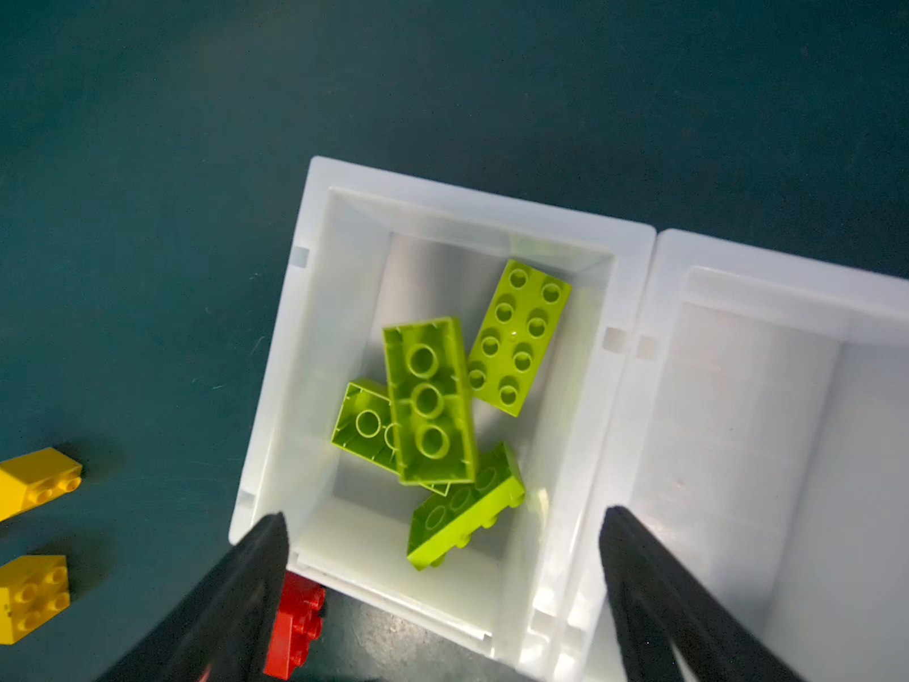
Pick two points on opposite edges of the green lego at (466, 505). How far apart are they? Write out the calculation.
Real size ≈ 6.4 cm
Edges: (407, 550), (518, 467)
Size in the image = √((518 − 407)² + (550 − 467)²) = 139 px
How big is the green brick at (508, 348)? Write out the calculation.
Real size ≈ 6.2 cm
Edges: (486, 401), (541, 272)
Size in the image = √((541 − 486)² + (401 − 272)²) = 140 px
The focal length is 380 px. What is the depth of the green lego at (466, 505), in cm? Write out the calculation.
Depth = focal length × real size / size in the image = 380 × 6.4 / 139 = 17.5 cm
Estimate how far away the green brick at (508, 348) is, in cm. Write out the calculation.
Depth = focal length × real size / size in the image = 380 × 6.2 / 140 = 16.8 cm
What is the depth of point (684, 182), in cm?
18.8
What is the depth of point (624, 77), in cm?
19.3
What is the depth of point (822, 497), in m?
0.165
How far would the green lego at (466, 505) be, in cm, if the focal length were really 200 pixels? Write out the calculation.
Depth = focal length × real size / size in the image = 200 × 6.4 / 139 = 9.2 cm
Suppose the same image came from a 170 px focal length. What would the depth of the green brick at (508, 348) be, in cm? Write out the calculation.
Depth = focal length × real size / size in the image = 170 × 6.2 / 140 = 7.5 cm
